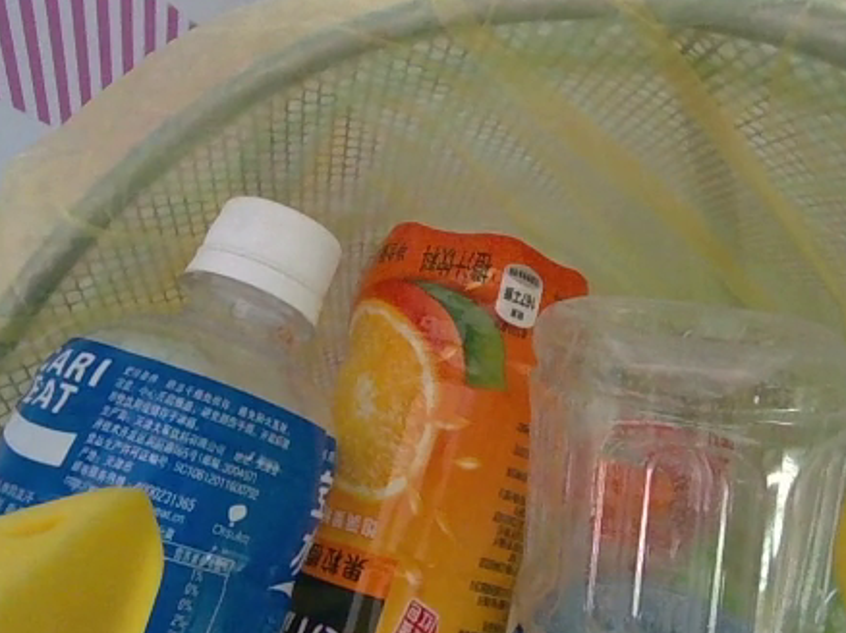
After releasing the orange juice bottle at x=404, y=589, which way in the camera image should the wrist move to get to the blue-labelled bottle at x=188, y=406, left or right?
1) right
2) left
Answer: 2)
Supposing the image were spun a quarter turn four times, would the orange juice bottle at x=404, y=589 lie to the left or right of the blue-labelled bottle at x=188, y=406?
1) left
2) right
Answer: 2)
